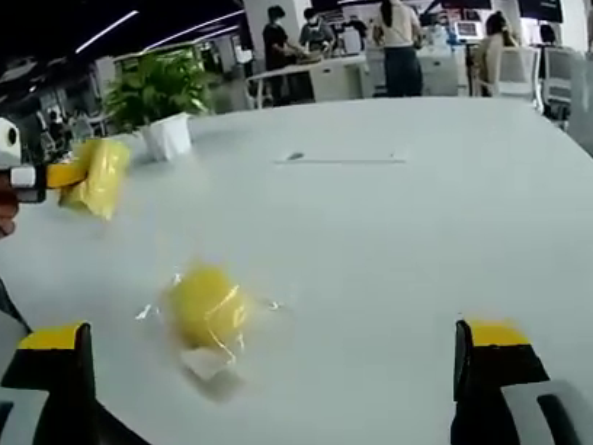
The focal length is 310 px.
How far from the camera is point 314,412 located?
206mm

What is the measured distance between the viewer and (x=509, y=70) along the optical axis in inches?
66.52

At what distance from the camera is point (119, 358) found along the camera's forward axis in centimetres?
26.7

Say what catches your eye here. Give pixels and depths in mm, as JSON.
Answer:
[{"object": "potted plant", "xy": [159, 89], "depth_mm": 765}]

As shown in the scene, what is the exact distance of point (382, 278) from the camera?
0.323 m

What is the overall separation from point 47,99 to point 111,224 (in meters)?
5.809

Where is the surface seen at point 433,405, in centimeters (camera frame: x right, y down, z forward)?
(10.6, 14.1, 18.7)

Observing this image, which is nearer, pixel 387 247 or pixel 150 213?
pixel 387 247

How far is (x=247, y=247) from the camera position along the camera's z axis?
42.0 cm

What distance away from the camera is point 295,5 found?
411.1 cm

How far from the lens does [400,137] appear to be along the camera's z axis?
2.306ft

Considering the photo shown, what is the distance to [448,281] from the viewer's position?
0.295m

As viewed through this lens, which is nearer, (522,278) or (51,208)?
(522,278)

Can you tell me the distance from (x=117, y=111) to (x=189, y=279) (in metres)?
0.748

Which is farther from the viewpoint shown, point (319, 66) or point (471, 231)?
point (319, 66)

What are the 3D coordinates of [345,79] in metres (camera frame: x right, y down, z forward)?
(0.530, -1.480, 2.928)

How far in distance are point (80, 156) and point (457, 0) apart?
335.7 cm

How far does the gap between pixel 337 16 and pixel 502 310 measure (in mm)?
6281
